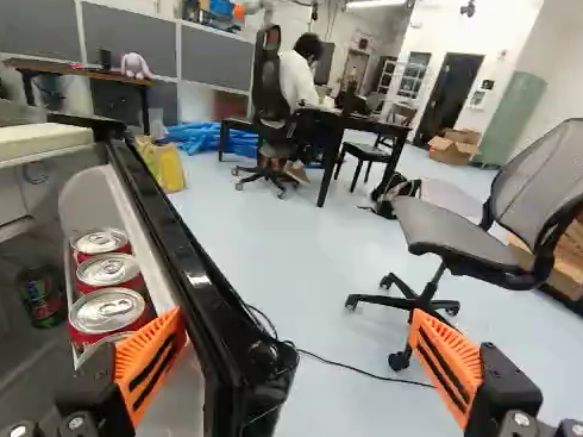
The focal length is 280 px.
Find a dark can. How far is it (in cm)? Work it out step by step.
Pixel: (39, 283)
Opposite edges: (36, 268), (50, 326)
Size in pixels = sqrt((50 - 36)**2 + (326 - 268)**2) = 60 px
Physical size ~ 11.7 cm
Distance = focal length * physical size / size in pixels = 280 * 11.7 / 60 = 54.6 cm
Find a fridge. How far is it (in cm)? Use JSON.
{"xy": [7, 179], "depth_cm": 38.9}
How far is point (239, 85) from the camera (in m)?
3.582
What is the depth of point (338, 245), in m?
2.021
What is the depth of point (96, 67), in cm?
265.4
